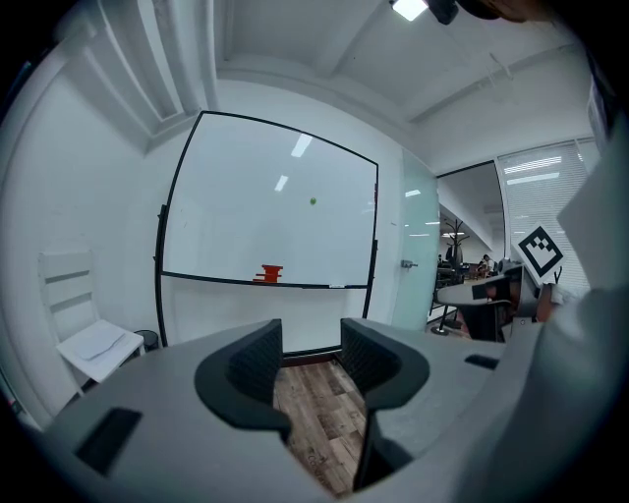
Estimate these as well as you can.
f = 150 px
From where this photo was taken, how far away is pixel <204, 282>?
88 centimetres
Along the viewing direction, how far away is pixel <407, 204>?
148 centimetres
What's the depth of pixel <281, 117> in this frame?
102 centimetres
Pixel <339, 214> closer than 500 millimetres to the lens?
no
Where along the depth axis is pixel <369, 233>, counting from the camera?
95 centimetres
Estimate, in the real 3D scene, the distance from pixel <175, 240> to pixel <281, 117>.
124 centimetres
